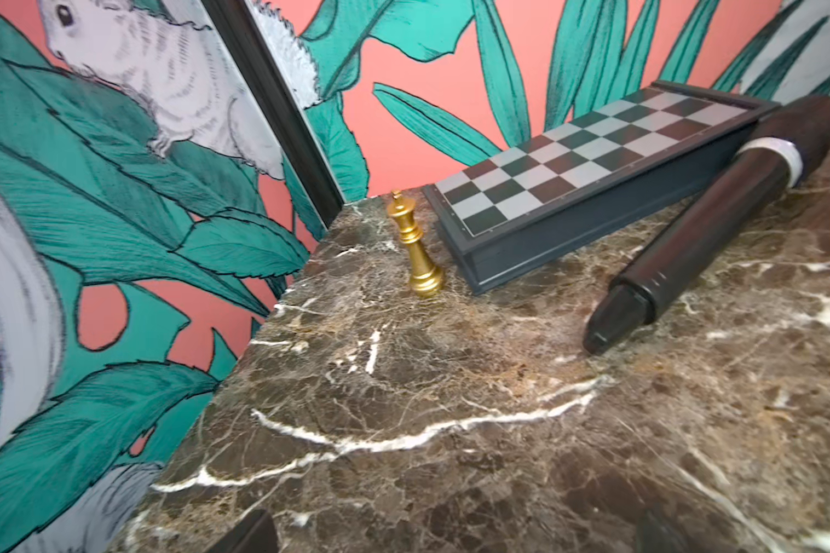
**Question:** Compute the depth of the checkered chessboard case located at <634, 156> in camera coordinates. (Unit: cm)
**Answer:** approx. 27.4 centimeters

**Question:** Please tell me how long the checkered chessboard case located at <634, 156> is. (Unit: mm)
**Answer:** approx. 255 millimeters

